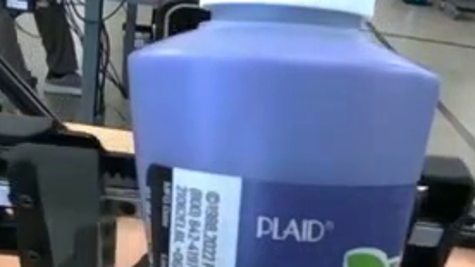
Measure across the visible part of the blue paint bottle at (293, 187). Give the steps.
Actual size ~ 3.9 cm
Edges: (143, 187), (413, 187)
Size in pixels = 413 - 143 = 270 px
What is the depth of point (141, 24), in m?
3.484
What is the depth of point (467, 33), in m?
5.306
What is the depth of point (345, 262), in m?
0.075
